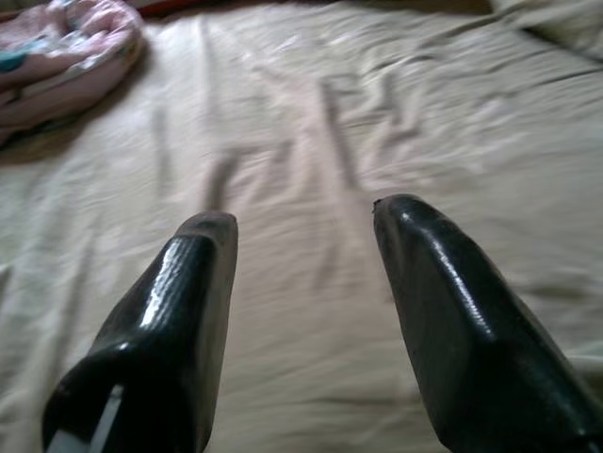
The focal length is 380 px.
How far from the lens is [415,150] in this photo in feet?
1.255

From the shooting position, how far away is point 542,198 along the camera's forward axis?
1.007 feet

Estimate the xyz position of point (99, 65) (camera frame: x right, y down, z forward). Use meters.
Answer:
(-0.299, -0.233, 0.559)

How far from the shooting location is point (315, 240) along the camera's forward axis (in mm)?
307

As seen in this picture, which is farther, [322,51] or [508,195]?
[322,51]

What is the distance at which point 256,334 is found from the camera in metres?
0.252

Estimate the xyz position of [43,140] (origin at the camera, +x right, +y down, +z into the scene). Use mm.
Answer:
(-349, -112, 512)

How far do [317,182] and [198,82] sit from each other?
0.327 m

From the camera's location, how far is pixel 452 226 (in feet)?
0.251

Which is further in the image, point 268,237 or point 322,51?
point 322,51

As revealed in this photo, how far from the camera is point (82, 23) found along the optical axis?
2.544ft

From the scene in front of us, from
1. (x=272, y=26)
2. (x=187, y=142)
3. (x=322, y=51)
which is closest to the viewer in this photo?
(x=187, y=142)

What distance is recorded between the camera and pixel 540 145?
1.178 ft

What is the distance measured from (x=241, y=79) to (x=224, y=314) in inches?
21.12

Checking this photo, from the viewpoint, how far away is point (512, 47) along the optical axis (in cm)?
51.8

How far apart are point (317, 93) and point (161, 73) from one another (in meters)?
0.295

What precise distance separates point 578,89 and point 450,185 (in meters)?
0.229

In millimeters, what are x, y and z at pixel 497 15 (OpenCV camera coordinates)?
(309, -322, 583)

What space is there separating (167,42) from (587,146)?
707 millimetres

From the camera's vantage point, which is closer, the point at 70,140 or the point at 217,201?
the point at 217,201

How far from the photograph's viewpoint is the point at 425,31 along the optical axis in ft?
1.962

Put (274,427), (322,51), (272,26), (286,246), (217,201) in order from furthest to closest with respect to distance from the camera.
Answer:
(272,26) > (322,51) > (217,201) > (286,246) > (274,427)

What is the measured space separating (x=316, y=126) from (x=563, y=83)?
294mm
